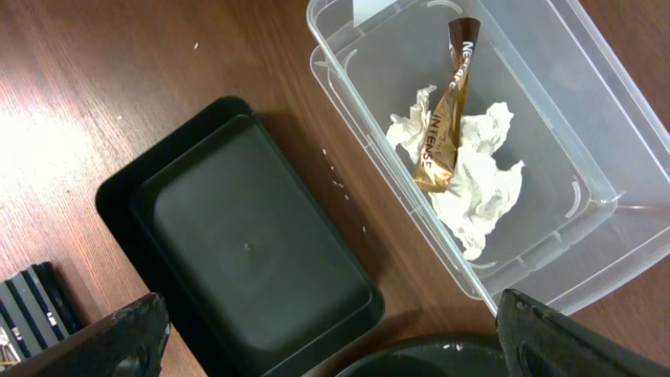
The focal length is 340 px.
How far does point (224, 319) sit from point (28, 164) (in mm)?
284

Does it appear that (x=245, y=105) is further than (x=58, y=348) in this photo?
Yes

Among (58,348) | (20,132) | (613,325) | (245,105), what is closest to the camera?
(58,348)

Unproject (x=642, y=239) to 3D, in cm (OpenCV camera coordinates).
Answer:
(26.3, 4.3, 28.9)

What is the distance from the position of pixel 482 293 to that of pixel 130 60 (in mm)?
430

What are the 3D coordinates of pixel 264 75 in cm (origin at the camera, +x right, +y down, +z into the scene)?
(-7.9, -12.5, 37.4)

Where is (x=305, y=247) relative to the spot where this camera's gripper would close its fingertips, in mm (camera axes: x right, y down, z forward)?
(-32, 29, 272)

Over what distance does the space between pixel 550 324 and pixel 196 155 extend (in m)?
0.37

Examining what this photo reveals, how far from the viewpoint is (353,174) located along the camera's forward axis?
370 mm

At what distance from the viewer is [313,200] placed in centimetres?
36.5

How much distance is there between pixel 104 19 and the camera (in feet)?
1.25

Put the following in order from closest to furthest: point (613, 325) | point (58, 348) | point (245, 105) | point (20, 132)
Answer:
point (58, 348) → point (245, 105) → point (613, 325) → point (20, 132)

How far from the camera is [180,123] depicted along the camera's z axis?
37.6cm

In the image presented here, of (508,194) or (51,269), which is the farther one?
(51,269)

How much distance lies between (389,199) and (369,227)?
38 millimetres

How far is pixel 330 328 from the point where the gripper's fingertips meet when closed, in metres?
0.29

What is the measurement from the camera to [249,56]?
37.5 centimetres

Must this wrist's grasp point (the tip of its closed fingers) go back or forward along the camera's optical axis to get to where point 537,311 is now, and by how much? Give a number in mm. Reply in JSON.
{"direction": "back", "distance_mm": 17}

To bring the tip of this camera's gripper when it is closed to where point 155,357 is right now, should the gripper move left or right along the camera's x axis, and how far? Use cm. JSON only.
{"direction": "left", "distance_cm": 4.6}

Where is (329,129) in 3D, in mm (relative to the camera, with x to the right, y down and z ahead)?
(-7, -65, 371)

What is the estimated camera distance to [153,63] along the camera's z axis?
37.9 cm

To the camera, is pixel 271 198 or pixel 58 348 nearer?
pixel 58 348

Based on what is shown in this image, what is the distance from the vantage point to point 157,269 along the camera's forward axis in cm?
36.4

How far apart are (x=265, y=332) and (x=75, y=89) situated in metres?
0.35

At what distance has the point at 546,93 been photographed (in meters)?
0.35

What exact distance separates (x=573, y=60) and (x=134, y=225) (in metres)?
0.46

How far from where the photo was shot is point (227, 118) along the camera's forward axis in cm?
36.4
